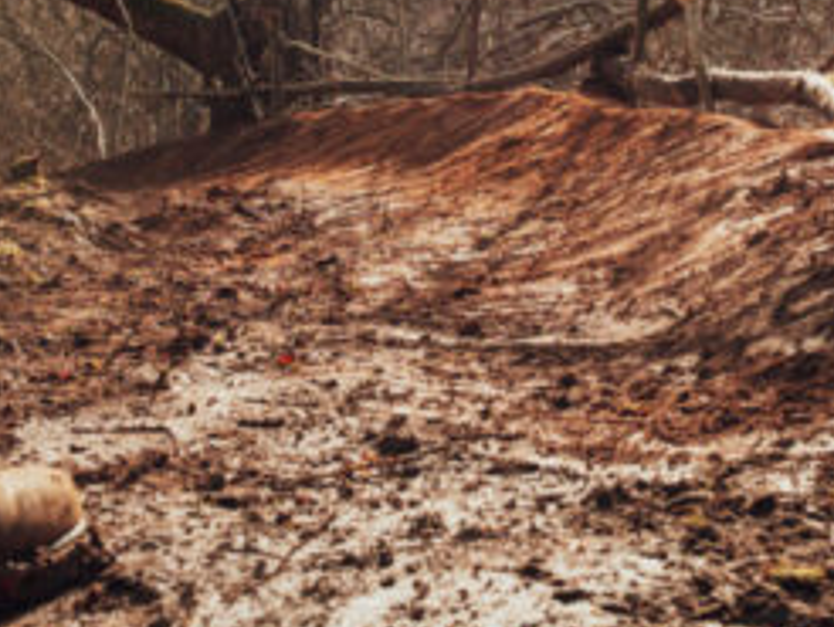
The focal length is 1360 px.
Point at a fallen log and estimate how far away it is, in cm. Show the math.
Position in the image: (469, 86)
Opposite edges: (150, 93), (686, 5)
Size in pixels = √((686 - 150)² + (93 - 5)²) = 543 px
True size ≈ 118.8 cm
Distance from the camera = focal length × true size / size in pixels = 1360 × 118.8 / 543 = 297.5 cm
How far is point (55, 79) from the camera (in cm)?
404.8
